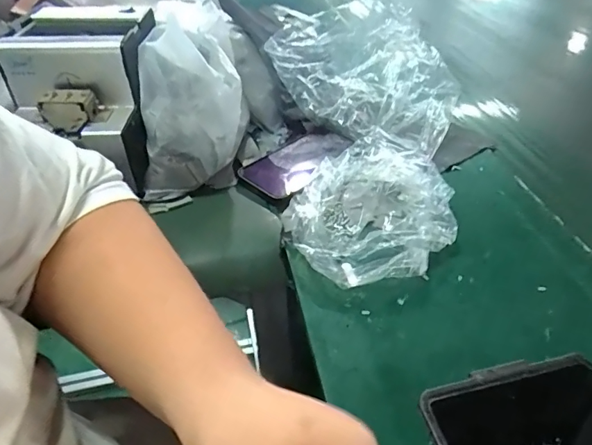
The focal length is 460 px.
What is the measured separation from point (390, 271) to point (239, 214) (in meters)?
0.17

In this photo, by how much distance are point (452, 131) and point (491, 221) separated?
0.576 ft

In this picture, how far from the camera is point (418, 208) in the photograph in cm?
44.6

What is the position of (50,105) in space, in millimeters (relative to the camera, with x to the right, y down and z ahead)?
(-242, -116, 461)

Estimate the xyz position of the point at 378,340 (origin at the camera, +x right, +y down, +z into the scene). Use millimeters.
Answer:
(67, 95, 372)

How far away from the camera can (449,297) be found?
401 millimetres

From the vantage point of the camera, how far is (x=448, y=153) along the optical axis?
574mm

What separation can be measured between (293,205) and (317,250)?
6.6 cm

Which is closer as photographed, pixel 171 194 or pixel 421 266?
pixel 421 266

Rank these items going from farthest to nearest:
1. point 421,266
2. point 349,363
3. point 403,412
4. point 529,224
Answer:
point 529,224
point 421,266
point 349,363
point 403,412

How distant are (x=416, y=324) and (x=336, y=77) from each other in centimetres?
39.2

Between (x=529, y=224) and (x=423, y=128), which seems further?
(x=423, y=128)

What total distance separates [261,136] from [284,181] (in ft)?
0.32

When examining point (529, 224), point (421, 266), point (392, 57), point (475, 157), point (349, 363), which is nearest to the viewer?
point (349, 363)

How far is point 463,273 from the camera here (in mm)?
418

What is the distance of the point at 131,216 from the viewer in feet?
1.14

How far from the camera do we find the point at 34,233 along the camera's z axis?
0.992 ft

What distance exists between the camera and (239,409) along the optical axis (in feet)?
0.76

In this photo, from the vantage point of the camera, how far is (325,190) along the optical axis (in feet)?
1.56

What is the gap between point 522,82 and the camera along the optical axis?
3.089ft

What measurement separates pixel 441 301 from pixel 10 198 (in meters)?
0.33

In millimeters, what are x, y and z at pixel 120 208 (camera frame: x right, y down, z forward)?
(-130, -11, 348)

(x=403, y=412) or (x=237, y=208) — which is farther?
(x=237, y=208)
